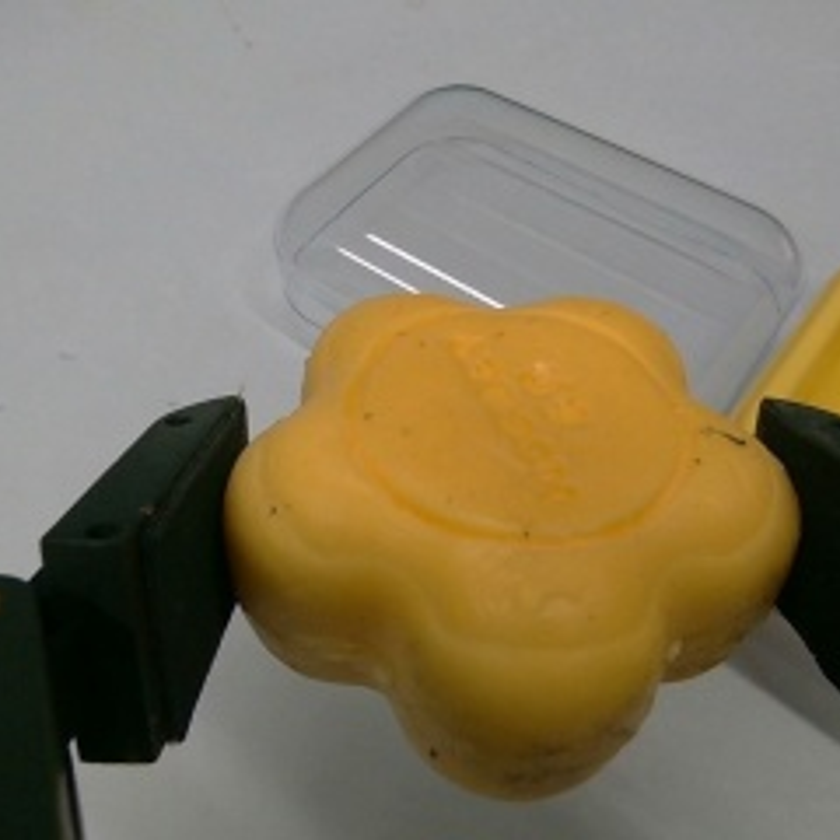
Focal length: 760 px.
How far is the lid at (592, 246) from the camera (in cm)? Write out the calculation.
Actual size ~ 15.6 cm
Endpoints: (293, 201), (798, 277)
Size in pixels = sqrt((798 - 293)**2 + (277 - 201)**2) = 511 px
Distance from the camera = focal length * actual size / size in pixels = 760 * 15.6 / 511 = 23.2 cm
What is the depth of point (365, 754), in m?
0.15
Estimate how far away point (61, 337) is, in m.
0.21
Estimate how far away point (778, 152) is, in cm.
25.4
